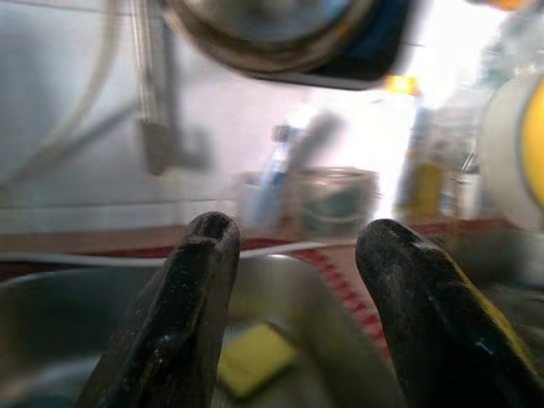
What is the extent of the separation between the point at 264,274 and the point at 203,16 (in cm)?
32.3

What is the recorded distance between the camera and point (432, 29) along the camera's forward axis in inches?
20.48

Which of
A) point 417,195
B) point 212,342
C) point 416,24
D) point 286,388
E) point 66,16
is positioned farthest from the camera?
point 417,195

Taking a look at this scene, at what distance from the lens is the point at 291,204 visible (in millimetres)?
465

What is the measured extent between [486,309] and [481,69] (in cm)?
57.6

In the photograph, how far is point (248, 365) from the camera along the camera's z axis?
0.442m

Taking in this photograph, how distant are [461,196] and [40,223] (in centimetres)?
64.0

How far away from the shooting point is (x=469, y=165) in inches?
20.86

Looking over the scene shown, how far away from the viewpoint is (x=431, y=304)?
0.214ft

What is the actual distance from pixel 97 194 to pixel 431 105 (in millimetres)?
528

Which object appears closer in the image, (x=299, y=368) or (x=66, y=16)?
(x=66, y=16)

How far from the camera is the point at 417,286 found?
0.233 ft

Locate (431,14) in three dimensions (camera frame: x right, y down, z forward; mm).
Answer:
(236, -283, 511)

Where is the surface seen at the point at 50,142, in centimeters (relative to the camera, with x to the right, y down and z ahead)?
(-27.1, -7.3, 41.6)

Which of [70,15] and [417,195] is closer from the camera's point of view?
[70,15]

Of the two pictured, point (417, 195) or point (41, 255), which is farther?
point (417, 195)

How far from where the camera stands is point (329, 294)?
0.403 metres

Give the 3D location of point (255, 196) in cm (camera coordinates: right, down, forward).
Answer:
(-2.5, -0.8, 45.9)

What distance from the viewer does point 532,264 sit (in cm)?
60.9

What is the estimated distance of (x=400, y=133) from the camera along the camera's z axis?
0.455 metres

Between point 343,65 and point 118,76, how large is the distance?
0.284 metres

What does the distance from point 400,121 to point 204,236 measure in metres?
0.427

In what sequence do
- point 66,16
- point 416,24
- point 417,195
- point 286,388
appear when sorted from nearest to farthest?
point 66,16 < point 286,388 < point 416,24 < point 417,195
